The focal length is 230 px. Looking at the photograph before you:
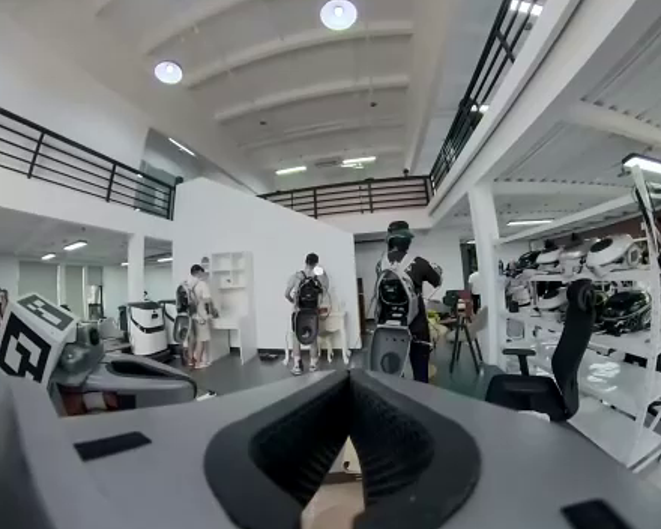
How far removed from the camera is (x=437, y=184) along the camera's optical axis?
4605 mm

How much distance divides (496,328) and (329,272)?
8.599ft

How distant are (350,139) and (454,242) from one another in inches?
181.28

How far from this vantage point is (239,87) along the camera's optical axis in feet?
15.606

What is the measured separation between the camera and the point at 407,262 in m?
1.721

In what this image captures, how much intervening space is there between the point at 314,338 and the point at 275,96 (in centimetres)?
595.0

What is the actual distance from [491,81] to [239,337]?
16.224 feet

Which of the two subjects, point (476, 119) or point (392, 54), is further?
point (392, 54)

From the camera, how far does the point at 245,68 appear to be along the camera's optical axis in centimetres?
420.9

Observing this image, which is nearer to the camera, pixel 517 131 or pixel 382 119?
pixel 517 131

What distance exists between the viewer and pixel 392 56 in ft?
12.964

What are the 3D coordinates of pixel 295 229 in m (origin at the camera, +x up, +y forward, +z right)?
(0.623, 4.013, -0.630)

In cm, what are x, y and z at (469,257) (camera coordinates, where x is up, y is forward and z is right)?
(18.7, 587.4, 399.1)

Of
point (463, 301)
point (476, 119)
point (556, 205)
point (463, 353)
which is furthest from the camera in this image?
point (463, 301)

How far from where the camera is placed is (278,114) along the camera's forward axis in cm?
578.5

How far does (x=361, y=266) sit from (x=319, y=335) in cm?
275.0

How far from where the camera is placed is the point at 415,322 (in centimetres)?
163.4

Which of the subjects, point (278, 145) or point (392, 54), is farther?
point (278, 145)

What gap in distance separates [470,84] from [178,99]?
21.360 ft

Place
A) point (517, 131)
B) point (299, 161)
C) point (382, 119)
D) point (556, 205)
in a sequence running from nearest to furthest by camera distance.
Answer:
point (517, 131) → point (556, 205) → point (382, 119) → point (299, 161)

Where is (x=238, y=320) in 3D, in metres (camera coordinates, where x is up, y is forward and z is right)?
(-0.919, 3.595, -1.517)

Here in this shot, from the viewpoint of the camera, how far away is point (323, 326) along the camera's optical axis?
342.1cm

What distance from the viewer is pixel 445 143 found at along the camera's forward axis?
364.8cm
